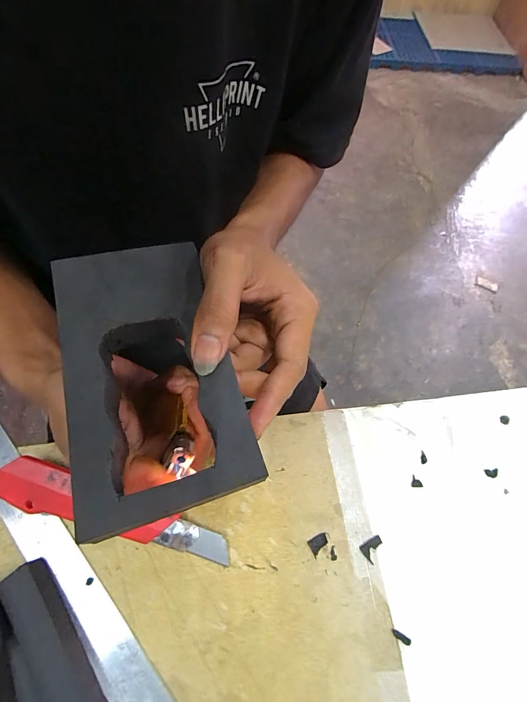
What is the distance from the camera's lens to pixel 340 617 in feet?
0.732

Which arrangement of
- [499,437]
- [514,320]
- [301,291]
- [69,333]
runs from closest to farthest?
[69,333] → [301,291] → [499,437] → [514,320]

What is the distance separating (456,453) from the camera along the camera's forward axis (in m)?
0.270

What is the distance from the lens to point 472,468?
0.879 feet

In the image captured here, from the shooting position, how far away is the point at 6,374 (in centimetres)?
20.4

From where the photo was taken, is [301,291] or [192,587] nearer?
[301,291]

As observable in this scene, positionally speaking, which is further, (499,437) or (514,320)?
(514,320)

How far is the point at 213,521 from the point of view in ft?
0.785

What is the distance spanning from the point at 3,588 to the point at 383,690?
252 millimetres

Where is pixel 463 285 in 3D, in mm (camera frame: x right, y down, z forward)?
(752, -246, 1210)

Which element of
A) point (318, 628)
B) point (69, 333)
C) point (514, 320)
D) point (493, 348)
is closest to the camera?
point (69, 333)

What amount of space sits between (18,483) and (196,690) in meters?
0.179

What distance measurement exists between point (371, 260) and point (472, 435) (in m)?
1.107

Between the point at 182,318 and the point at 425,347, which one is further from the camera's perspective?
the point at 425,347

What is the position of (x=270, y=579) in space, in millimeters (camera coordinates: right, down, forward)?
(5, 163, 229)

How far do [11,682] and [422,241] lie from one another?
153.1 cm

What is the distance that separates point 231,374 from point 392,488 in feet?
0.603

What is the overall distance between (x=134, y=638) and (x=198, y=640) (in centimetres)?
4.2

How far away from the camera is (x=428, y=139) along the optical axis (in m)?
1.690

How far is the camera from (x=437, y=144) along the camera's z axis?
1685mm

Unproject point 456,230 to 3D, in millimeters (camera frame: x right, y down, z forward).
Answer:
(808, -506, 1343)

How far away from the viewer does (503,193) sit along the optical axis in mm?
1523

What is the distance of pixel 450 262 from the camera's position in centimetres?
126.5
